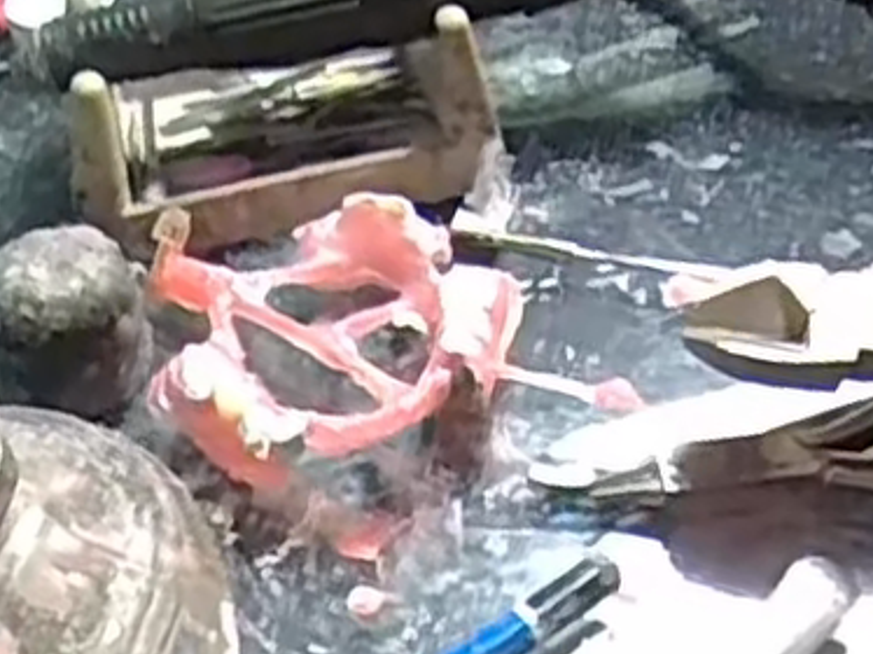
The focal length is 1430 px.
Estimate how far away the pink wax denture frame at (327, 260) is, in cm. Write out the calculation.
Edge pixels: (153, 296), (522, 296)
True size ≈ 7.4 cm
Apparent size = 522 - 153 = 369 px
Distance from the camera = focal length × true size / apparent size = 1430 × 7.4 / 369 = 28.7 cm
